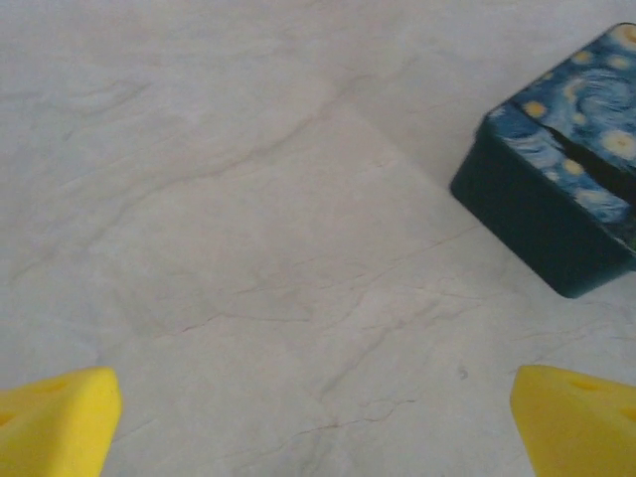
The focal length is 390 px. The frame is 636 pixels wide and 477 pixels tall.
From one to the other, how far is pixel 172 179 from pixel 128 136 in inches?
2.48

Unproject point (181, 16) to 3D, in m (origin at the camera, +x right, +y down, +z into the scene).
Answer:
(-0.137, -0.234, 0.404)

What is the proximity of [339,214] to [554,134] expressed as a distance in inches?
5.94

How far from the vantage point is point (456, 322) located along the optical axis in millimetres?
265

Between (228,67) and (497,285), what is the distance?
305 mm

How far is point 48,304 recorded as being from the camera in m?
0.27

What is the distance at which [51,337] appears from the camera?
0.844 ft

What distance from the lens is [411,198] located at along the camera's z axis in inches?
12.15

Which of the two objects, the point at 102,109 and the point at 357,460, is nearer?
the point at 357,460

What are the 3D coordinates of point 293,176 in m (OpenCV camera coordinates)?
(-0.015, -0.051, 0.317)

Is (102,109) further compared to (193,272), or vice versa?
(102,109)

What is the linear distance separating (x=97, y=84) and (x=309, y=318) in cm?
29.5

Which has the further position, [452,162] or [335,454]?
[452,162]

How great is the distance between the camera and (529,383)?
8.7cm

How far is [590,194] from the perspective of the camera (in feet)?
0.74

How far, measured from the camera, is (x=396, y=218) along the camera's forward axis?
0.986ft

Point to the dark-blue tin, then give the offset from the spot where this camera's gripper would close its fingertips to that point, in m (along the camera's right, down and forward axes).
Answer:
(556, 189), offset (0.144, -0.065, 0.135)

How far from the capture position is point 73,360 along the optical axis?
0.25 meters
